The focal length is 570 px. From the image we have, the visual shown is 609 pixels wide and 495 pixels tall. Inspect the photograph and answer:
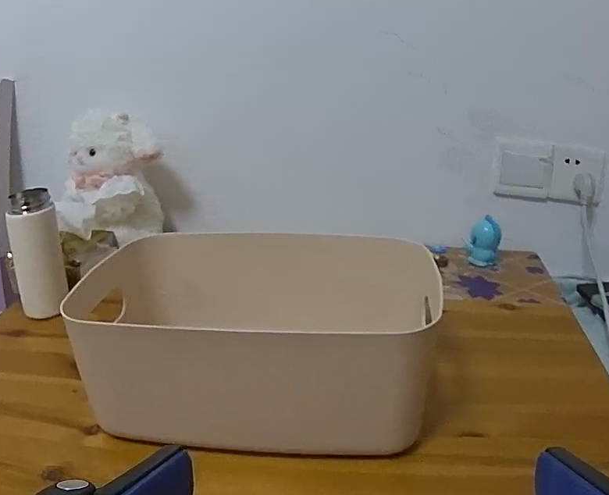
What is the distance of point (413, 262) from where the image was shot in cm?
53.9

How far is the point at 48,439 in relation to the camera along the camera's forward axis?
1.481 ft

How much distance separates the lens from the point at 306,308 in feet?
1.914

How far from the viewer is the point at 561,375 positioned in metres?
0.526

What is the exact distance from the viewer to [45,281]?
66.2 cm

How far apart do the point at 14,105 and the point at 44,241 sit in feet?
1.264

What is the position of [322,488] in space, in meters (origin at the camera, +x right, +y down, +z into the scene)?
(0.010, 0.173, 0.398)

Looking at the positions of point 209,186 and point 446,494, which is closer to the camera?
point 446,494

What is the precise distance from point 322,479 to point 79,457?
7.91 inches

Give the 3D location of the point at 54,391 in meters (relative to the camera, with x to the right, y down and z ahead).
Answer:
(-0.248, 0.133, 0.523)

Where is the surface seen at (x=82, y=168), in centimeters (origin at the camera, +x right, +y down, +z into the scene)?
(-32.0, -11.9, 79.6)

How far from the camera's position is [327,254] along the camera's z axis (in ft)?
1.859

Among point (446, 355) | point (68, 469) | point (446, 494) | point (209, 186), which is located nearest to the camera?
point (446, 494)

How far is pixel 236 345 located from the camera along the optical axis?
38.4 cm

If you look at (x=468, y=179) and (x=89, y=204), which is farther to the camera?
(x=468, y=179)

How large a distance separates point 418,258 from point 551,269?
0.444 metres

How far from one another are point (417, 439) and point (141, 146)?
22.29 inches

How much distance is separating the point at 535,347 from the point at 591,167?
0.374m

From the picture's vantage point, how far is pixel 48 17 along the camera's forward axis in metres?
0.833

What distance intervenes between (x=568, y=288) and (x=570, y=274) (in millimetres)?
50

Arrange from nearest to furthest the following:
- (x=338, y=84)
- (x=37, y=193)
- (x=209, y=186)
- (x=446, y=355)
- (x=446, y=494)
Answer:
1. (x=446, y=494)
2. (x=446, y=355)
3. (x=37, y=193)
4. (x=338, y=84)
5. (x=209, y=186)

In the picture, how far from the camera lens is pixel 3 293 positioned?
34.76 inches
